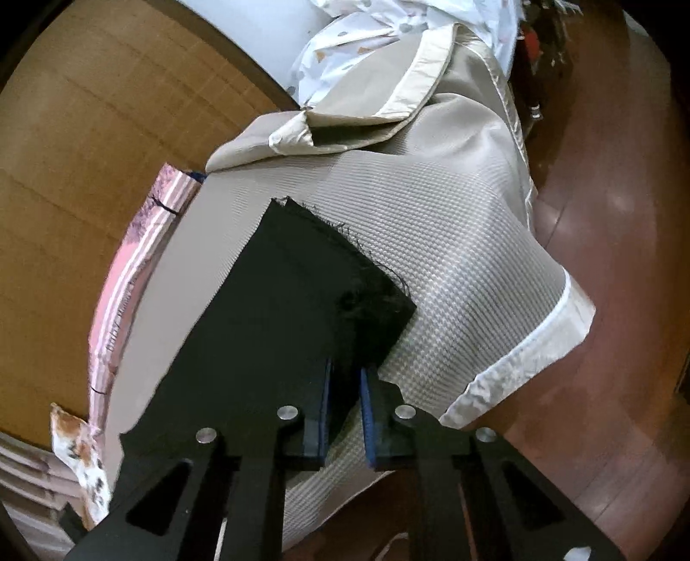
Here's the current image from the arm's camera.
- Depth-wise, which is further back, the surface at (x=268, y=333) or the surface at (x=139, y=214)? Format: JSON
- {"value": "surface at (x=139, y=214)"}
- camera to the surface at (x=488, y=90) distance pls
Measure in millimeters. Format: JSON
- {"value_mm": 315}
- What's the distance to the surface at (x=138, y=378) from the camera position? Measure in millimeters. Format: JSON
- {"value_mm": 373}
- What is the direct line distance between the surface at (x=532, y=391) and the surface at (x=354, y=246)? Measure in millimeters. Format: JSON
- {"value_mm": 600}
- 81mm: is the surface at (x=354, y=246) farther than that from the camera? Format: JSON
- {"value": true}
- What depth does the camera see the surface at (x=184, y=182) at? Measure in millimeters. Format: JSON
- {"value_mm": 458}
